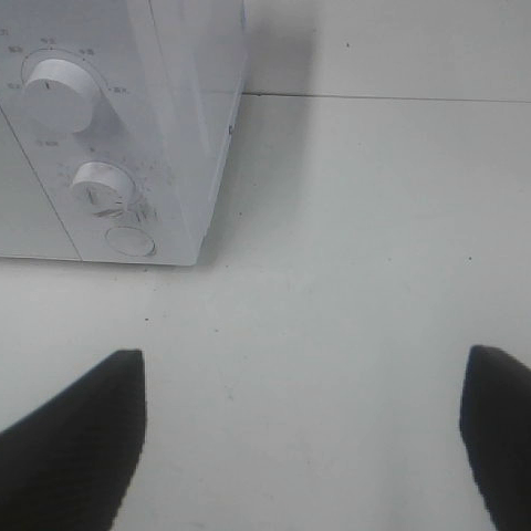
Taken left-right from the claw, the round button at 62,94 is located 12.3 centimeters to the left.
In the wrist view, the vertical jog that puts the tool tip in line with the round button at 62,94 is 4.1 centimeters up.
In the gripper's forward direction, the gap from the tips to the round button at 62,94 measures 20.4 centimeters.
